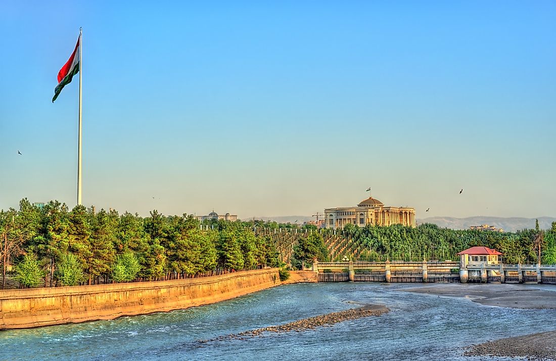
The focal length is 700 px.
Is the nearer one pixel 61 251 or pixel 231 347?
pixel 231 347

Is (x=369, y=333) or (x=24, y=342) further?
(x=369, y=333)

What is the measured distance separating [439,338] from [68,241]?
1556 inches

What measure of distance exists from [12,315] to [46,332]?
3.77m

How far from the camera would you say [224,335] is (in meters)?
65.6

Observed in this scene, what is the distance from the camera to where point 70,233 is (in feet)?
250

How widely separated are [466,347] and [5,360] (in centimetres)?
3751

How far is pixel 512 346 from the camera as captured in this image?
60.5 meters

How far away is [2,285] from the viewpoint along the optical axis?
237 ft

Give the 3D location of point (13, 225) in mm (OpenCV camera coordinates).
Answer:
(-27494, 4700, 73000)

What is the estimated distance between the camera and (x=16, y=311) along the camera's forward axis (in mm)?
63000

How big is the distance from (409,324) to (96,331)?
107 ft

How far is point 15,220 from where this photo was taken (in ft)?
250

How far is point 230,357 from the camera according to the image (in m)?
55.1

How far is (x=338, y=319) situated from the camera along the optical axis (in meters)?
77.8

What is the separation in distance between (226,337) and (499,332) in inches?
1060

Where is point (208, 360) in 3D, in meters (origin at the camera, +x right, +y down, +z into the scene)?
(-5.33, 13.82, 53.88)

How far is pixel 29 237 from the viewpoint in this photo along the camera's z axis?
240 feet

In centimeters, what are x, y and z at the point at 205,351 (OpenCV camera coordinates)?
(-594, 1401, 5753)

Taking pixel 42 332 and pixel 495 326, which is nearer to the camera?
pixel 42 332

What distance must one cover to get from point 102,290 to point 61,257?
5929 millimetres
